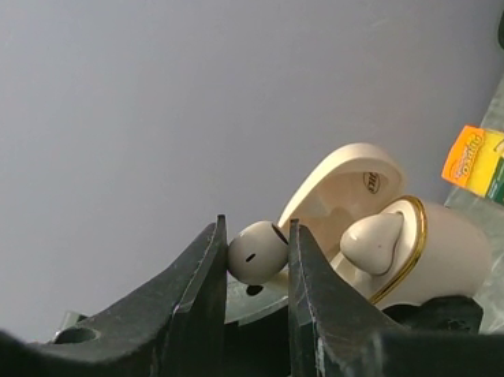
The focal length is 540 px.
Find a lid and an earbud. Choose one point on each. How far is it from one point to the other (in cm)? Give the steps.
Lid: at (357, 179), depth ~ 14.7 cm
Earbud: at (260, 247), depth ~ 14.9 cm
Gap in the image plane ~ 3.3 cm
Depth gap = 14.9 - 14.7 = 0.2 cm
Total distance = sqrt(gap in the image plane**2 + depth gap**2) = sqrt(3.3**2 + 0.2**2) = 3.3 cm
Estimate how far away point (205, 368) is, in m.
0.085
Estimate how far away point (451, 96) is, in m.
0.737
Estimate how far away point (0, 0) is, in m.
0.622
